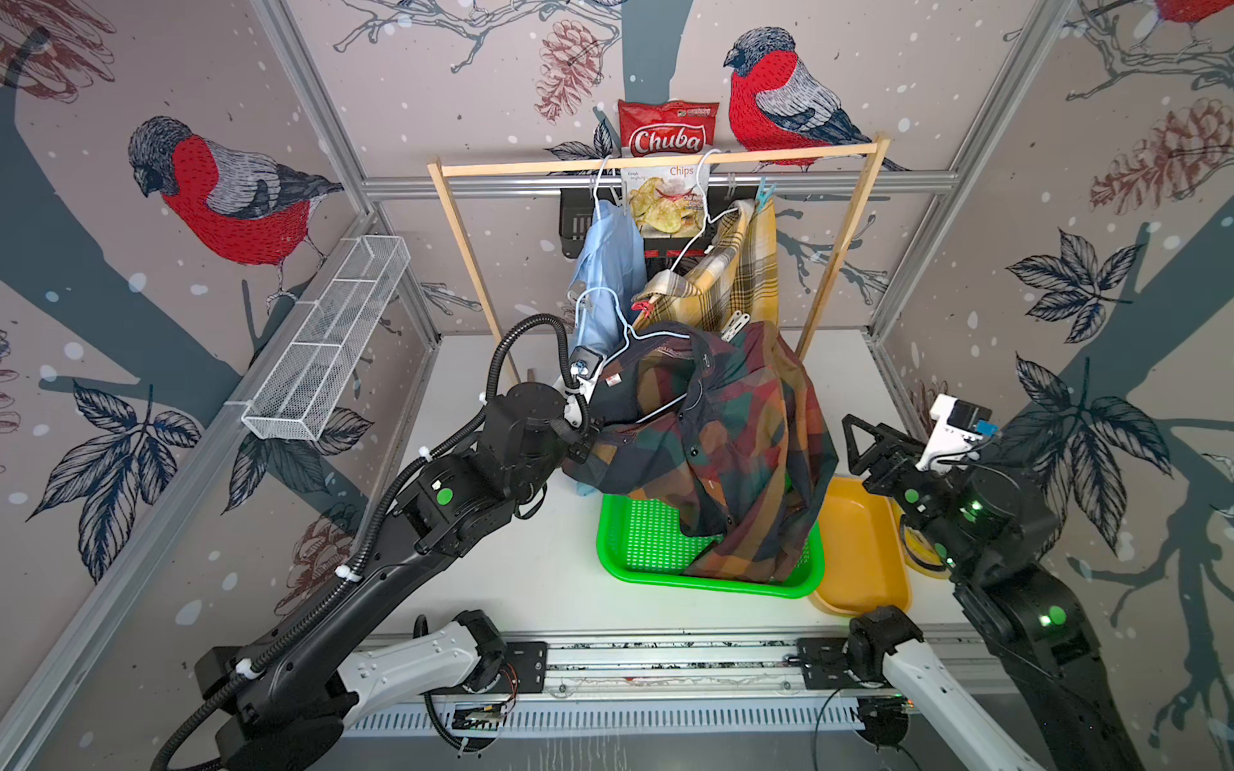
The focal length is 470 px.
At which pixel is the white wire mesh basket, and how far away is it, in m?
(299, 397), 0.712 m
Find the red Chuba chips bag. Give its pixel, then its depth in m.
(664, 202), 0.876 m
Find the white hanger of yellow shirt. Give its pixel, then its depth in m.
(729, 211), 0.732 m
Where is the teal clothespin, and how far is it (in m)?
(764, 194), 0.790 m
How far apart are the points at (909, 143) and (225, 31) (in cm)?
115.1
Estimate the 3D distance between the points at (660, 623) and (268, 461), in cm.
68.4
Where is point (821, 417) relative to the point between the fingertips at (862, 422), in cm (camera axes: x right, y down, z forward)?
0.0, 0.8, 13.8
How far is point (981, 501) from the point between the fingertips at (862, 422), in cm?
20.9
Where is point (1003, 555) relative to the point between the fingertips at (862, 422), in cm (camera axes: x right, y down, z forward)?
3.3, 10.2, -19.9
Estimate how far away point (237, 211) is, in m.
0.69
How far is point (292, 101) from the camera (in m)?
0.80
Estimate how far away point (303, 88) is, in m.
0.79
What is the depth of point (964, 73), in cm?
81.8
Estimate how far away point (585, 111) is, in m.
0.87
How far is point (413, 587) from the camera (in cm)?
42.3
